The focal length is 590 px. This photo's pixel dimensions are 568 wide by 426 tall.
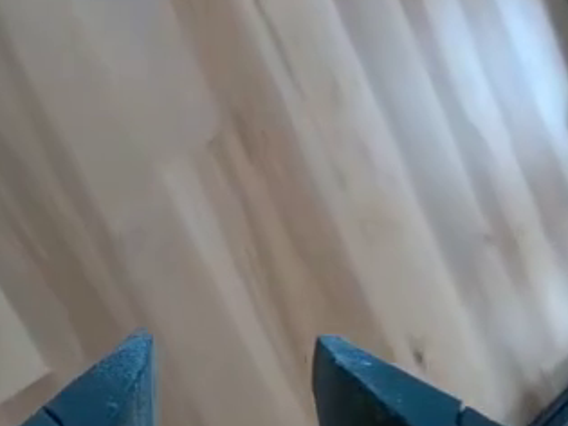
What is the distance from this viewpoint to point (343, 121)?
0.332 m

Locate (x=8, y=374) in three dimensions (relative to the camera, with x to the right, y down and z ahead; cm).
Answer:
(-11.6, 6.8, 22.8)

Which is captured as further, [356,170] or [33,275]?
[356,170]

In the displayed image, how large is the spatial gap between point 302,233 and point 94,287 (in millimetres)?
114

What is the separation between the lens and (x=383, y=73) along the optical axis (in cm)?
34.9

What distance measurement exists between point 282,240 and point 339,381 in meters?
0.217

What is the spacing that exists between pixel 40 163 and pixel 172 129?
0.213 ft

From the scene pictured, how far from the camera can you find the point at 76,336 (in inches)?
9.65

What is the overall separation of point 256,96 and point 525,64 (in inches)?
8.02

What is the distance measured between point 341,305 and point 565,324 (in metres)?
0.187

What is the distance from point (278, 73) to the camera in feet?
1.019

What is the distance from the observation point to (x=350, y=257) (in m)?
0.330

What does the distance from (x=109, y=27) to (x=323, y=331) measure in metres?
0.187

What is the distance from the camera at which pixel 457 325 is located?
1.217 ft

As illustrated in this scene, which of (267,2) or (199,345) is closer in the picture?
(199,345)

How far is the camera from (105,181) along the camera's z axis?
0.842ft

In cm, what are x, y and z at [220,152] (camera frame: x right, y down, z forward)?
(-3.2, -2.9, 29.0)

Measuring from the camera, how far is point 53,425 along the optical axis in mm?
65

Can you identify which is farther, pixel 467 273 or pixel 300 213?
pixel 467 273

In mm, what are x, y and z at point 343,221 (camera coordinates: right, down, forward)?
(31, 5, 328)

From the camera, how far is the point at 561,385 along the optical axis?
422 mm

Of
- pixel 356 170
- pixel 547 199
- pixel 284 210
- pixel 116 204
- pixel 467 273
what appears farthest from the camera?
pixel 547 199

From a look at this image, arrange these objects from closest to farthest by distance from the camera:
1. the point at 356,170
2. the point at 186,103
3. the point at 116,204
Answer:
the point at 116,204 < the point at 186,103 < the point at 356,170
